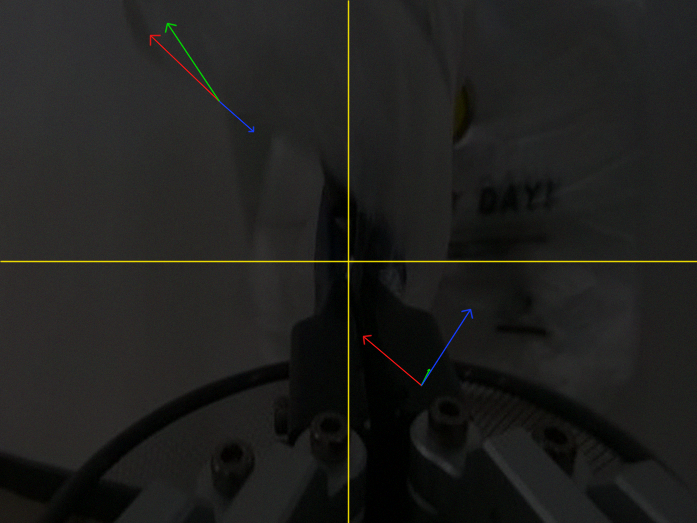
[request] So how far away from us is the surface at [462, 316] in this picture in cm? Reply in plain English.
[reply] About 38.9 centimeters from the camera.
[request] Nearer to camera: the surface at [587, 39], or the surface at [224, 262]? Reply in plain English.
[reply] the surface at [587, 39]
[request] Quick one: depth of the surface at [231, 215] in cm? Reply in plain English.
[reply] Looks like 51.2 centimeters.
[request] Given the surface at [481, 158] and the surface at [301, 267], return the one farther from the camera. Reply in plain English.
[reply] Looks like the surface at [301, 267].
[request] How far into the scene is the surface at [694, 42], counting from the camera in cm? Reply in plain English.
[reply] 36.0 centimeters, roughly.
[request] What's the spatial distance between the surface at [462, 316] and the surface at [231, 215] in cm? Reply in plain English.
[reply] Approximately 25.7 centimeters.
